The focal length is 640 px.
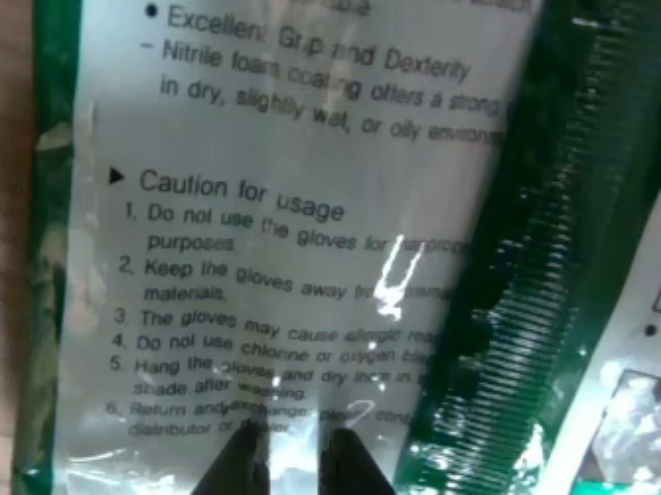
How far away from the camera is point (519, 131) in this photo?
8.6 centimetres

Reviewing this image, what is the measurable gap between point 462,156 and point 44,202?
54 mm

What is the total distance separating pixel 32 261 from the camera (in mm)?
81

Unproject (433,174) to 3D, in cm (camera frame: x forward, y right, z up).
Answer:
(8.5, 1.3, 1.0)

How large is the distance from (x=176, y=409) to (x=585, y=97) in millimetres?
69

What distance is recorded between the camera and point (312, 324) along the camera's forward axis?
0.292 ft

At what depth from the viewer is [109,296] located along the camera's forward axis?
8.2cm

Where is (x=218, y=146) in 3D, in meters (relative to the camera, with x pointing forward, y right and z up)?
(0.079, -0.014, 0.012)

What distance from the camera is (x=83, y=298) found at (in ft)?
0.269

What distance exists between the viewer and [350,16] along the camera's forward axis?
7.6 centimetres

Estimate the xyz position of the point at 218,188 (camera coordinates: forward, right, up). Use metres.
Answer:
(0.080, -0.014, 0.007)

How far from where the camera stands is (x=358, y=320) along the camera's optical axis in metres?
0.090

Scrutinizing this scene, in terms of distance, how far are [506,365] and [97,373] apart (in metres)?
0.058

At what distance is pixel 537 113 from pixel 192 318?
5.3 cm

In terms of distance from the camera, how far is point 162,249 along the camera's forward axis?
8.1 cm

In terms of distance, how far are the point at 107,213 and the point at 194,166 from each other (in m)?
0.013

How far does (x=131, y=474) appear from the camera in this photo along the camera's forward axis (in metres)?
0.091

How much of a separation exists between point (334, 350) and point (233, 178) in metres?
0.029
